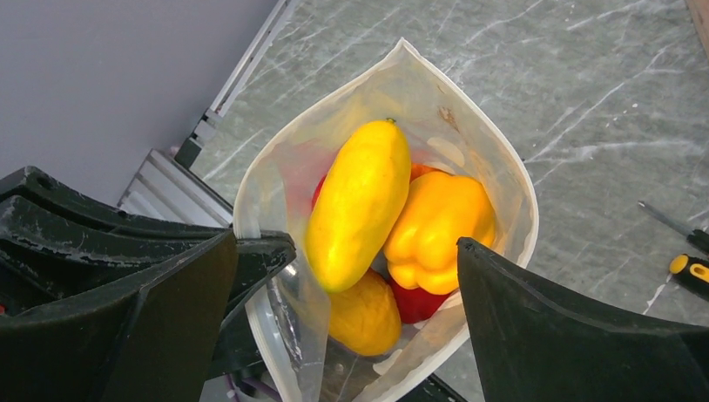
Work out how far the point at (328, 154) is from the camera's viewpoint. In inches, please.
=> about 9.1 in
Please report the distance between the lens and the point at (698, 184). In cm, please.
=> about 32.6 cm
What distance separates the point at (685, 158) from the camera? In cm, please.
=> about 33.2 cm
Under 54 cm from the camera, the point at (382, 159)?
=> yes
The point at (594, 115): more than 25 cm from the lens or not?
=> yes
